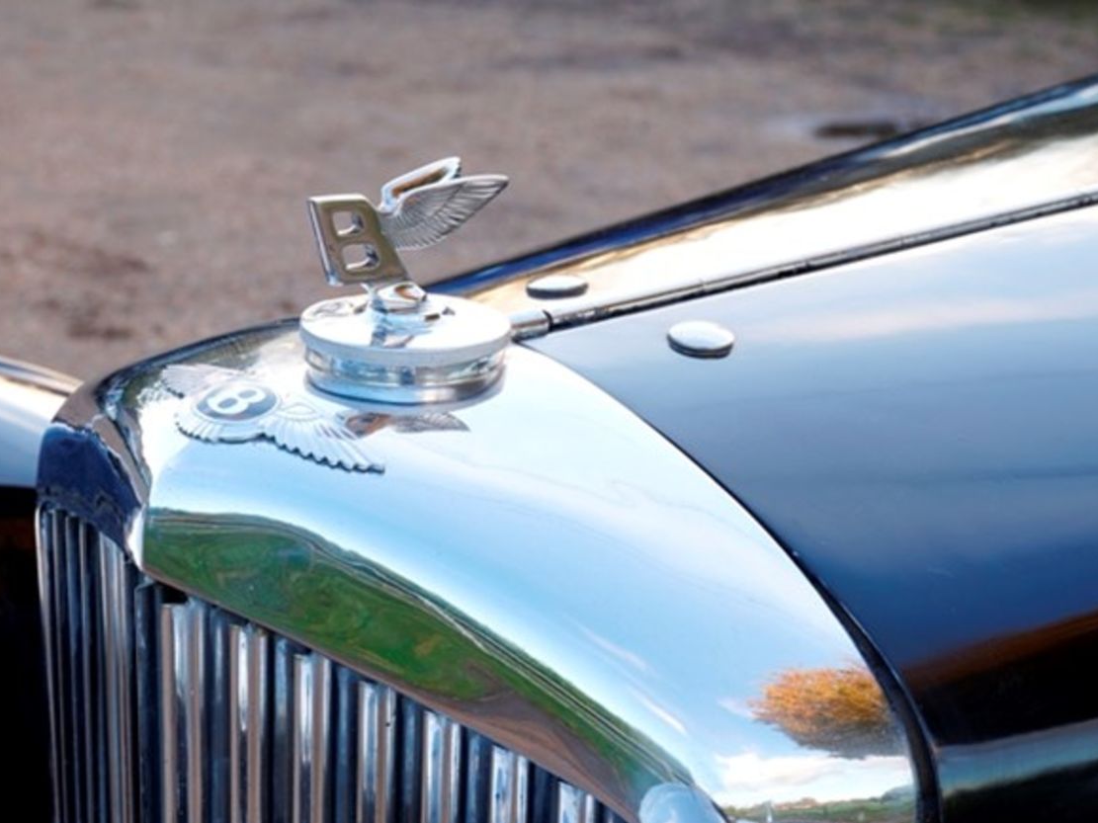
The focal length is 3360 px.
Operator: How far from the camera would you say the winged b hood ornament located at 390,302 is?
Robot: 1.44 meters
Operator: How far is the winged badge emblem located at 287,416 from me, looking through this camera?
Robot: 1.43 meters
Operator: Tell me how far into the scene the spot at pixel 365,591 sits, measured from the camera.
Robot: 1.36 meters
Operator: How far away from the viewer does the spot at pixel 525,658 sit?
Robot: 1.30 meters
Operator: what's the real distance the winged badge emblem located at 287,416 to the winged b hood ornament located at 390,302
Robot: 0.07 meters
